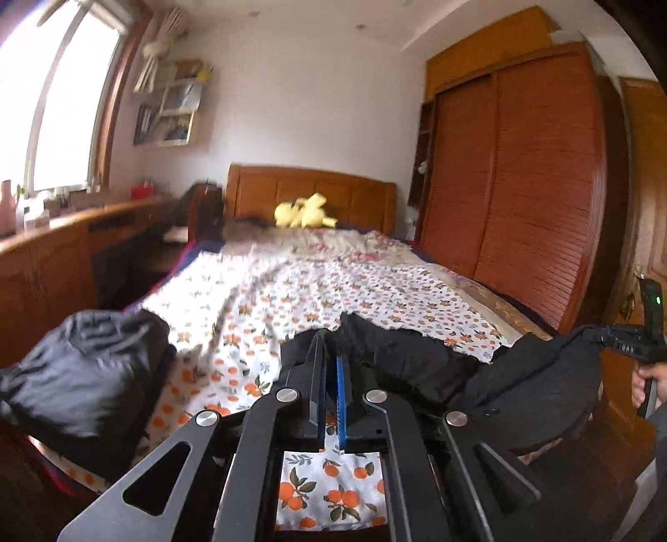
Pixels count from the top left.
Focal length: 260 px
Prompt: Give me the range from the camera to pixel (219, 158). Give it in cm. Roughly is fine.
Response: 191 centimetres

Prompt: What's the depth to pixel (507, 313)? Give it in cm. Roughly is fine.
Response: 86 centimetres

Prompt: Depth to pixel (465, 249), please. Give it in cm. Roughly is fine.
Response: 146 centimetres

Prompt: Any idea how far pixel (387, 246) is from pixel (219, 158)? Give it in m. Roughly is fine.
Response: 1.62 metres

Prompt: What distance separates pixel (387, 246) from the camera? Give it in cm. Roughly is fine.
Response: 190 centimetres

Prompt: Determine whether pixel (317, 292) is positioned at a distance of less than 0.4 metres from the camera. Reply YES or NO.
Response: NO

